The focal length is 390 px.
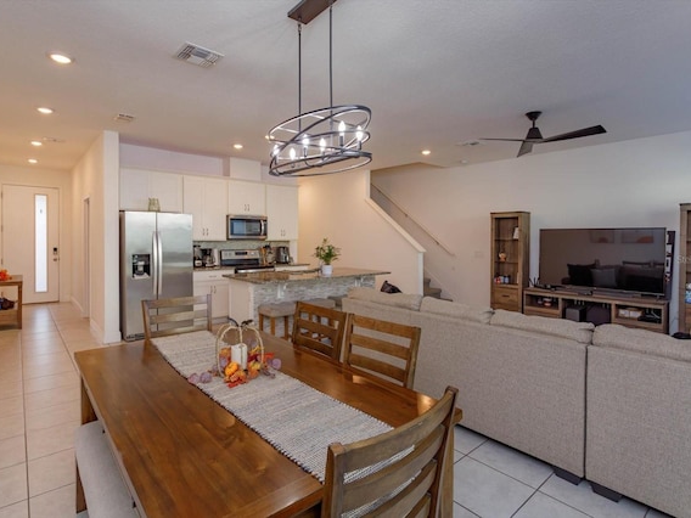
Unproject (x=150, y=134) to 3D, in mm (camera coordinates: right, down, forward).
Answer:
(-2545, -1623, 4939)

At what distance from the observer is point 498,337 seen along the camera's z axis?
2464 millimetres

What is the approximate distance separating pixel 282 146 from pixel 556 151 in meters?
5.42

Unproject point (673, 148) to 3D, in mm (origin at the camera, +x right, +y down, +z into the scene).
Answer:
(4225, -1422, 5121)

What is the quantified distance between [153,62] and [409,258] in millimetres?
4704

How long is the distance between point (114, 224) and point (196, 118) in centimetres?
175

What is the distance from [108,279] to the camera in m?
4.75

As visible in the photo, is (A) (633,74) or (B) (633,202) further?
(B) (633,202)

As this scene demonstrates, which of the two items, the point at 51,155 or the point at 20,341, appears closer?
the point at 20,341

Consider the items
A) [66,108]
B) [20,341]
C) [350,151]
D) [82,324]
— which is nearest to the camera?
[350,151]

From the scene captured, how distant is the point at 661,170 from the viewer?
17.1ft

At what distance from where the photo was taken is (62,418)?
2890 mm

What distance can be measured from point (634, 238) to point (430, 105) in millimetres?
3460

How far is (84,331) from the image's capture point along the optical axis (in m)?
5.47

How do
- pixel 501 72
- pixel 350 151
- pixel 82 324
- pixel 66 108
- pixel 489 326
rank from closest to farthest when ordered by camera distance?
pixel 350 151
pixel 489 326
pixel 501 72
pixel 66 108
pixel 82 324

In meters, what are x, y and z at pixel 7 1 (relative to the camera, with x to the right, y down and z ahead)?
(-1.92, -1.46, 2.13)

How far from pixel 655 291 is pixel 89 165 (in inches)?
313

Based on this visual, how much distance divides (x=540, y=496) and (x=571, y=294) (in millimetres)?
4119

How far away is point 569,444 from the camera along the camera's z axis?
220 centimetres

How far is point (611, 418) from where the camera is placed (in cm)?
205

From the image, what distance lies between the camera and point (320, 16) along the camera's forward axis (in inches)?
91.3

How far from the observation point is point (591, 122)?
15.0ft

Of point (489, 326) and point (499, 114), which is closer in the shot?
point (489, 326)
